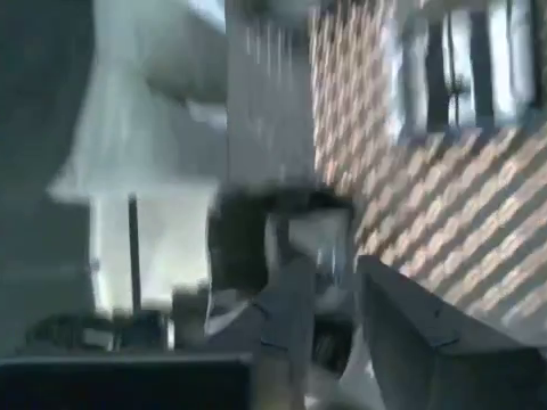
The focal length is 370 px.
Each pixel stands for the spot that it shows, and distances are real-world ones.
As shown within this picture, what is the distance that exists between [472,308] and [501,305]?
12mm

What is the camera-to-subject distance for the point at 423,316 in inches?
2.58

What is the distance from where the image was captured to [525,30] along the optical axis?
0.144m

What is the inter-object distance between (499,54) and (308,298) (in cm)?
14.0

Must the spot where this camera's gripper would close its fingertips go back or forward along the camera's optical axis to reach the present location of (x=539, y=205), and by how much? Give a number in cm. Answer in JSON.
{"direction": "forward", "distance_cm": 3.6}

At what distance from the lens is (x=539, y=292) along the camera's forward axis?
0.144m

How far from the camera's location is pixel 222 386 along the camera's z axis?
0.036 metres

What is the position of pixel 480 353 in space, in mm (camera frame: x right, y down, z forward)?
(26, 19, 45)

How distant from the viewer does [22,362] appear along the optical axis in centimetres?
3.6

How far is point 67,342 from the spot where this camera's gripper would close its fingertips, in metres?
0.434

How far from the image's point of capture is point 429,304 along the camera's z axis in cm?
7.0

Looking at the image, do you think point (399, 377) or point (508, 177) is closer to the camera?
point (399, 377)

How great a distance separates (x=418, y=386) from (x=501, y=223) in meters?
0.118

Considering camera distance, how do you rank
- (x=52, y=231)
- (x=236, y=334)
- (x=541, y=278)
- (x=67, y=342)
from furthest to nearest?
(x=52, y=231) > (x=67, y=342) > (x=541, y=278) > (x=236, y=334)

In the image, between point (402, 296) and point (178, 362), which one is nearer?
point (178, 362)

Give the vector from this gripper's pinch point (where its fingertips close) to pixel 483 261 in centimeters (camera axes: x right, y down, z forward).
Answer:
(7.4, 0.6, 4.8)

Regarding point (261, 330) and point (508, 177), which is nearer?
point (261, 330)

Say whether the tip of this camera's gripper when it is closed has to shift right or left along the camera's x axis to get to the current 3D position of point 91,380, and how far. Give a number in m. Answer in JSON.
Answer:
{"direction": "left", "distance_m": 0.037}

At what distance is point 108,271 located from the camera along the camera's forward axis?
6.837 feet

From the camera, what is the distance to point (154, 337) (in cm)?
48.6

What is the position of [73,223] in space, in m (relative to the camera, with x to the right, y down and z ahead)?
(-1.110, 0.105, 2.148)

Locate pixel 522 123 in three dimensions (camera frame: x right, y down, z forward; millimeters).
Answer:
(104, -34, 145)

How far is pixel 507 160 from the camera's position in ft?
0.496

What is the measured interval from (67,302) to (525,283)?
2329mm

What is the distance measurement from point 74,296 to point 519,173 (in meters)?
2.356

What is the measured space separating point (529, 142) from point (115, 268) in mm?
2130

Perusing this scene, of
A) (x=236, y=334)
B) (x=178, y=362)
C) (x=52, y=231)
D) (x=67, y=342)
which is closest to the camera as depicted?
(x=178, y=362)
